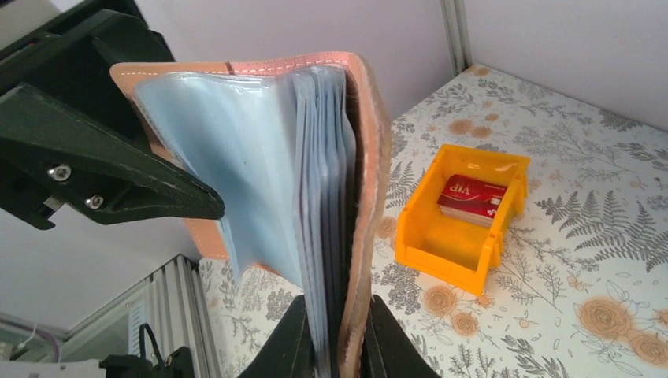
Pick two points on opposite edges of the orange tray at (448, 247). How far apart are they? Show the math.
Physical span ≈ 18.2 cm
Edge pixels: (434, 276), (487, 151)
Span in pixels = √((487 − 434)² + (276 − 151)²) = 136 px
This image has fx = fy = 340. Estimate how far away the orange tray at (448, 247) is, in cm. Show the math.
Depth = focal length × physical span / span in pixels = 340 × 18.2 / 136 = 45.5 cm
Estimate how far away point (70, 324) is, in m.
0.681
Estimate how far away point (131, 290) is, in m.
0.691
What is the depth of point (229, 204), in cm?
14.0
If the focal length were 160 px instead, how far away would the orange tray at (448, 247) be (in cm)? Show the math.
Depth = focal length × physical span / span in pixels = 160 × 18.2 / 136 = 21.4 cm
